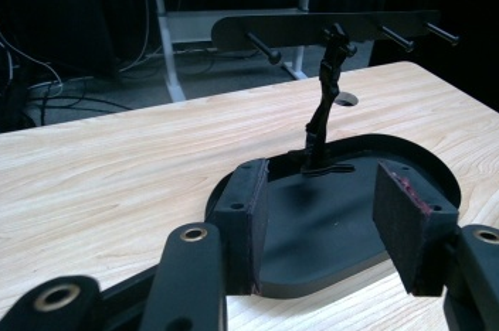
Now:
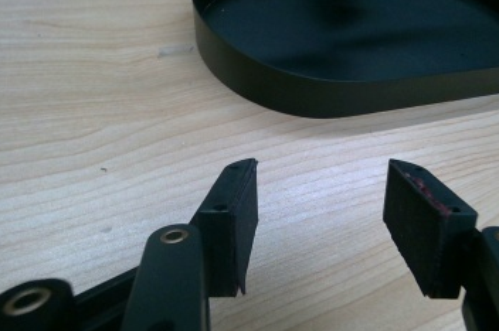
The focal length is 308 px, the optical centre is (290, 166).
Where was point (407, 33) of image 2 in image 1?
[353, 203]
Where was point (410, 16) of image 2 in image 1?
[355, 186]
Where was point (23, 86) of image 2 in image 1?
hidden
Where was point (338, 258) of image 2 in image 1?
out of view
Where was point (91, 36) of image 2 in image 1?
[141, 259]
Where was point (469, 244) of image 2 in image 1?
on the gripper
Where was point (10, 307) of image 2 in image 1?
on the gripper
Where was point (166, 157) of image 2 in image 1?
out of view
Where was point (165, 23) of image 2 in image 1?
hidden
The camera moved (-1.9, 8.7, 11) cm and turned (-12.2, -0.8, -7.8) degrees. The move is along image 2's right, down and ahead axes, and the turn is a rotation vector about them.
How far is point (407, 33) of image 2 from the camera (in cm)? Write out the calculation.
In image 1: (353, 203)
Lens distortion: small
With the camera's turn undone = (353, 203) rotated by (12.2, 0.8, 7.8) degrees = (356, 146)
Shift in y = 146 - 33 = 113 px
Pixels from centre = 146 - 166 = -20 px
Depth = (focal length * move down - pixels from centre * move ahead) / shift = (308 * 8.7 - (-20) * 11) / 113 = (2679.6 - (-220)) / 113 = 2899.6 / 113 = 25.7 cm
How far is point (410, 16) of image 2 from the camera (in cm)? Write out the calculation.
In image 1: (355, 186)
Lens distortion: small
With the camera's turn undone = (355, 186) rotated by (12.2, 0.8, 7.8) degrees = (361, 129)
Shift in y = 129 - 16 = 113 px
Pixels from centre = 129 - 166 = -37 px
Depth = (focal length * move down - pixels from centre * move ahead) / shift = (308 * 8.7 - (-37) * 11) / 113 = (2679.6 - (-407)) / 113 = 3086.6 / 113 = 27.3 cm
